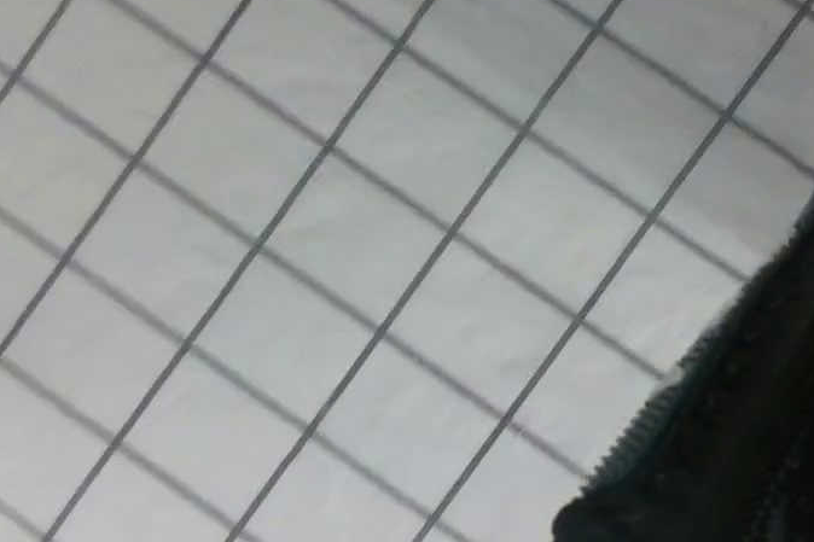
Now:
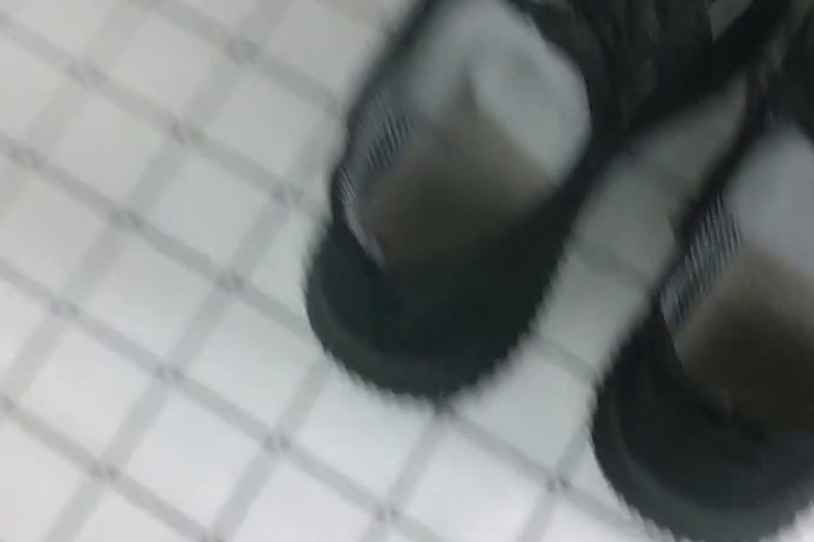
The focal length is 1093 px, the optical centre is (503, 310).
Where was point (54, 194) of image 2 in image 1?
out of view
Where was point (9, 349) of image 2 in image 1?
out of view
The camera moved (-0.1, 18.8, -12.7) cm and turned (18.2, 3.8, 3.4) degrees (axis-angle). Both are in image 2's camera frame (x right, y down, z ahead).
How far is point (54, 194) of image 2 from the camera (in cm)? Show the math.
Same point in image 1: out of view, so can't triangulate
Depth by eye ~ 45.1 cm
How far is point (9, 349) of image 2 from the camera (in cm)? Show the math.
Same point in image 1: out of view, so can't triangulate
Depth by eye ~ 43.0 cm
